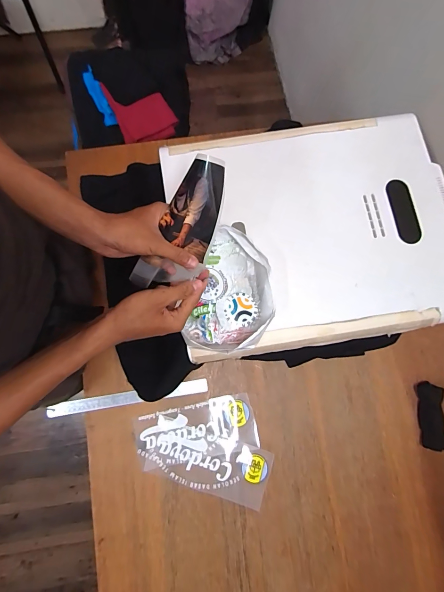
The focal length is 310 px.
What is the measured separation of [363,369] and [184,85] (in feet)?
3.347

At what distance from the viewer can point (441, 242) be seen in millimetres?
570

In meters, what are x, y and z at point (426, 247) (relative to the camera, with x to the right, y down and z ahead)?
(0.362, -0.089, 0.566)

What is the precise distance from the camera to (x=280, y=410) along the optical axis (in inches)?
26.60

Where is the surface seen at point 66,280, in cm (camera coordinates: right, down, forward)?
(-23.9, -2.5, 45.9)

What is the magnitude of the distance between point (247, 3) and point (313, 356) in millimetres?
1986

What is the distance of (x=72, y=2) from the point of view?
1.430 meters

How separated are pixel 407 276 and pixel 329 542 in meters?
0.543

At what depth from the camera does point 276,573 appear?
0.637 m

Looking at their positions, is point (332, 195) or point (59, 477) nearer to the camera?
point (332, 195)

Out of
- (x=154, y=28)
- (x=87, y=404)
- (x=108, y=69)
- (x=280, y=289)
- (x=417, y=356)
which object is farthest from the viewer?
(x=154, y=28)

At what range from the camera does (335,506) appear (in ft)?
2.191

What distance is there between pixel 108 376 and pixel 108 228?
40.1cm

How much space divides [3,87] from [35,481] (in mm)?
1962

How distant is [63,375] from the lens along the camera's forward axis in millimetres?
356

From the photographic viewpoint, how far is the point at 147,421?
0.652 m

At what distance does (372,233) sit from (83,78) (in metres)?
1.010

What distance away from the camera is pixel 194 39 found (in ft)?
5.368

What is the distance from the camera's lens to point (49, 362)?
34.9 cm

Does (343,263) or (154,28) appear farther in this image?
(154,28)

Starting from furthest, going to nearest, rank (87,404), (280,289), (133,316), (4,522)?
(4,522)
(87,404)
(280,289)
(133,316)

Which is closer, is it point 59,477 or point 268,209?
point 268,209

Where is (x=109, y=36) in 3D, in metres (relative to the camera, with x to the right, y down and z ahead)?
(-0.630, -1.454, 1.597)
